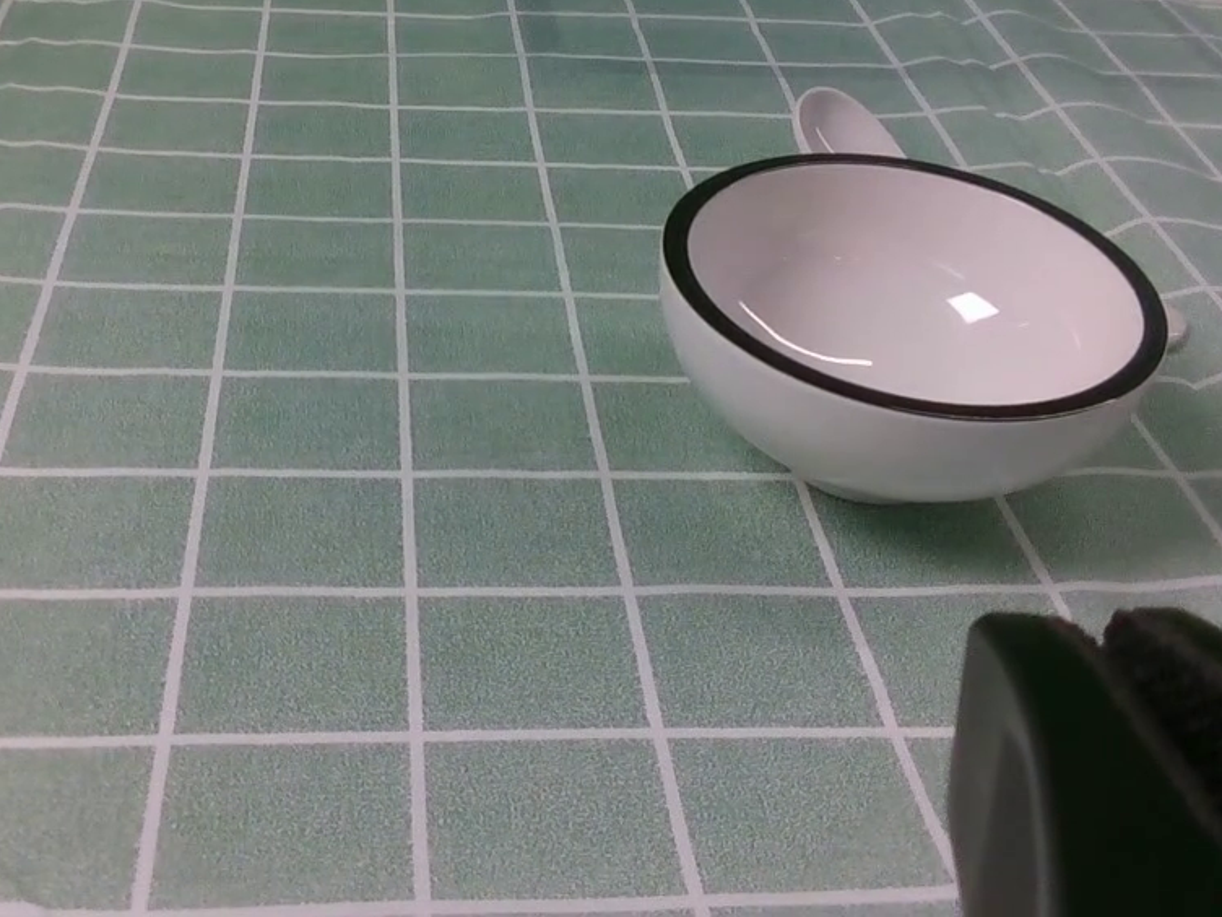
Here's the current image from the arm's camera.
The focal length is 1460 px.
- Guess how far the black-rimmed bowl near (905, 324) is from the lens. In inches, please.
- around 14.9 inches
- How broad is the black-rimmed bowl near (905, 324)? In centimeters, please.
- around 11.2 centimeters
